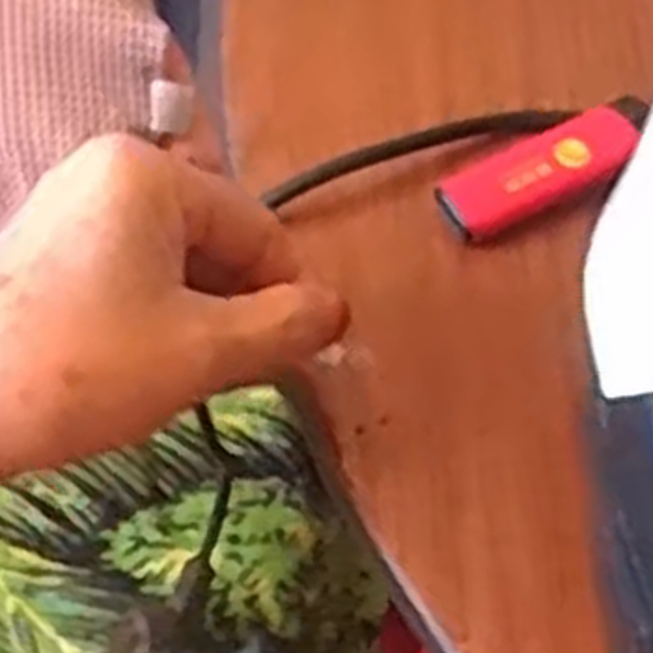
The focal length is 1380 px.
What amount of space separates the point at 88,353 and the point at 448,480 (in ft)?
0.414

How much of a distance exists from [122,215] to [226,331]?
0.129 feet

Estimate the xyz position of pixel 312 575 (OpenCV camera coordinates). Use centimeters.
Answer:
(-0.7, 12.7, 70.1)

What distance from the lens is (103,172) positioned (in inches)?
14.10

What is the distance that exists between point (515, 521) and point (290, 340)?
87 mm

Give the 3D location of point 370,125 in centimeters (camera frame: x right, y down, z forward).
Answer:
(1.5, -6.9, 48.4)

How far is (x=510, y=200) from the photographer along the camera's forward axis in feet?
1.486

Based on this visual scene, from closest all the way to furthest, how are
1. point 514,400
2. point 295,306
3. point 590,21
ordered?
point 295,306 < point 514,400 < point 590,21

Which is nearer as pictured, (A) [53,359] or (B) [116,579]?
(A) [53,359]

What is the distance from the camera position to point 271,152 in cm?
47.5

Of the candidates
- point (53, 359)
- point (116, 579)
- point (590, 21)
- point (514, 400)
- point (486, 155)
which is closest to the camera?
point (53, 359)

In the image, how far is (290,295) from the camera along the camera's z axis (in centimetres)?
38.1

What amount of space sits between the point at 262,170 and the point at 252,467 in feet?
0.900

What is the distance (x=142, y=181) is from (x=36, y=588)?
37.5cm

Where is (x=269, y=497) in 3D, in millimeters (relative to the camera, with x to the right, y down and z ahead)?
(-29, 88, 708)

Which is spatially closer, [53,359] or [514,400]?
[53,359]

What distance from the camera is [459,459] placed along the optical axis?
1.358ft

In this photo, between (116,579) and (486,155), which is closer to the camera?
(486,155)

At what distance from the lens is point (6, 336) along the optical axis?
0.334m

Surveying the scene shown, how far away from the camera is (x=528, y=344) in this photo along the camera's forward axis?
1.440 ft

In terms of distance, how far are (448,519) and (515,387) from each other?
0.052m

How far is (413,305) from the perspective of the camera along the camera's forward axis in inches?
17.47

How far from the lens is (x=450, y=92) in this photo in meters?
0.498
